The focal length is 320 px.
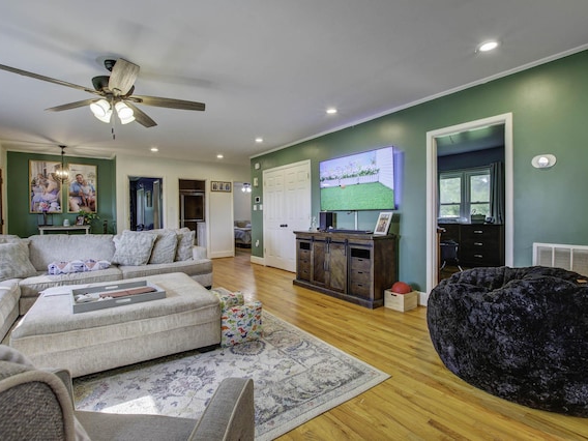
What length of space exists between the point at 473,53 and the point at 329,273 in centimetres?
290

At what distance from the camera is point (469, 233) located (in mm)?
6169

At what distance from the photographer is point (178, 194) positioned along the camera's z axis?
7.61m

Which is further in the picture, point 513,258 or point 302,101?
point 302,101

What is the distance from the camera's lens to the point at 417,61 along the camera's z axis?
280cm

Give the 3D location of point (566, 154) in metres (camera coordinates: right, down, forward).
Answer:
(2.37, -0.57, 2.69)

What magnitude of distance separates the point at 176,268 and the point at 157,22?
9.46 feet

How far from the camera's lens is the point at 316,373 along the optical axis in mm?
2211

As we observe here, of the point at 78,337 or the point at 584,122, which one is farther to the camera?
the point at 584,122

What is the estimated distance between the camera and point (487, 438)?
5.18ft

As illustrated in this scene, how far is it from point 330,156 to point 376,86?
5.99 ft

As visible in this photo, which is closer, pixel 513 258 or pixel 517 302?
pixel 517 302

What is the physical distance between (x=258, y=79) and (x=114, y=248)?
9.69 feet

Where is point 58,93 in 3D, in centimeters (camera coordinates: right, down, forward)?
(-260, -140, 354)

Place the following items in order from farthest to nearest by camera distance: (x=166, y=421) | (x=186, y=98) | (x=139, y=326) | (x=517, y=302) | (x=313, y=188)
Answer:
(x=313, y=188)
(x=186, y=98)
(x=139, y=326)
(x=517, y=302)
(x=166, y=421)

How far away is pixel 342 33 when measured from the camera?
2.38m

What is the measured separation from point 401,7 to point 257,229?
5599 mm

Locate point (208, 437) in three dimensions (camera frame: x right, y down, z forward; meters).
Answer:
(-0.23, 0.58, 0.84)

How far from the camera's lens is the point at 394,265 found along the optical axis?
4.06 metres

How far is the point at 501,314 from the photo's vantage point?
6.19 feet

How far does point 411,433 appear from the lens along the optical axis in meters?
1.63

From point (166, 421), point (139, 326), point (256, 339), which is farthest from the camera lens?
point (256, 339)

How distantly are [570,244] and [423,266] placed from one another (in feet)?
4.65
